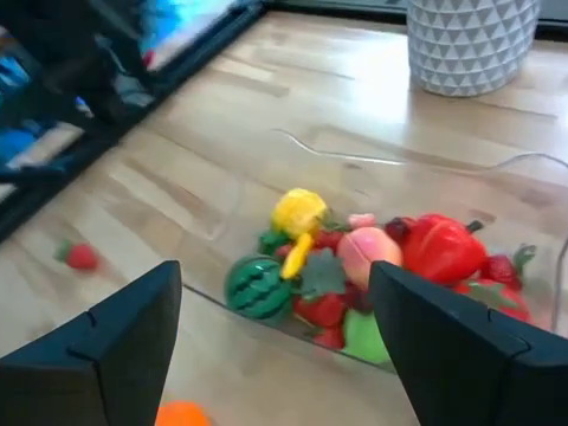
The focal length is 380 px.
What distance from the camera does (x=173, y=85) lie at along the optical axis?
661 mm

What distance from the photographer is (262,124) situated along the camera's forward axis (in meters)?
0.54

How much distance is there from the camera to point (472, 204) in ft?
1.27

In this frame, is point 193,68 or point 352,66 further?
point 193,68

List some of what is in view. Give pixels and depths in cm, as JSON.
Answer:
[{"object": "striped melon", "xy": [259, 286], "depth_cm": 32.0}]

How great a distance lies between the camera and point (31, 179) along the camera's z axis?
0.55 meters

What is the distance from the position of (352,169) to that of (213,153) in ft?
0.64

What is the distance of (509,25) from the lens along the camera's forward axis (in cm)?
40.7

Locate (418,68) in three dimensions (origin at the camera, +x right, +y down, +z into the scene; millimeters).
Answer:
(163, -177, 486)

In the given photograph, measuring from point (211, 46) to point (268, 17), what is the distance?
0.434ft

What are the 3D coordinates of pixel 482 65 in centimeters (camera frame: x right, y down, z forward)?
(21.4, -16.0, 43.7)

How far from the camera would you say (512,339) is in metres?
0.07

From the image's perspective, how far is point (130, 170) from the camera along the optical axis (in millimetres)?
558

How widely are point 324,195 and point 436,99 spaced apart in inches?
7.42

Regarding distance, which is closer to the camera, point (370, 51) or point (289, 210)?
point (289, 210)

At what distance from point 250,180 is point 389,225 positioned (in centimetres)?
19.7

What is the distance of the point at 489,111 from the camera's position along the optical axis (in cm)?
45.2

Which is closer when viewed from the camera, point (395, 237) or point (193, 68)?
point (395, 237)
